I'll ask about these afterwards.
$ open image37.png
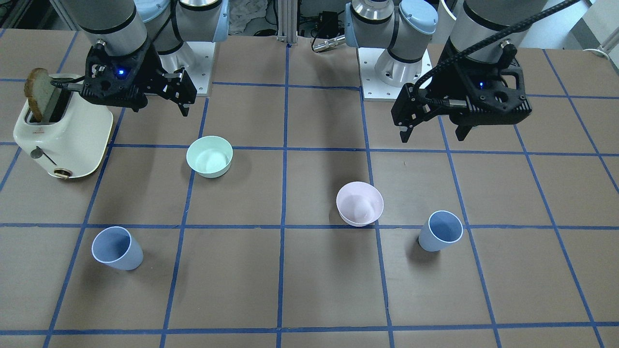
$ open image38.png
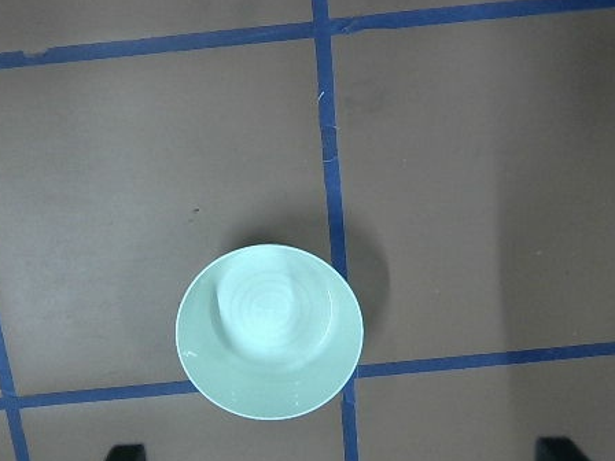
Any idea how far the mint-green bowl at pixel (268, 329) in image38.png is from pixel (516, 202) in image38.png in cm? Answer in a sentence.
The segment joining the mint-green bowl at pixel (268, 329) in image38.png and pixel (516, 202) in image38.png has a length of 19.2cm.
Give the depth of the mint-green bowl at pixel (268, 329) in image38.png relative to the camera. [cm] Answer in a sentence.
Along the camera's viewing axis, the mint-green bowl at pixel (268, 329) in image38.png is 45.0cm out.
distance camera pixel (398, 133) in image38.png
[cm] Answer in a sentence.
The estimated depth of pixel (398, 133) in image38.png from the camera is 42.1cm.
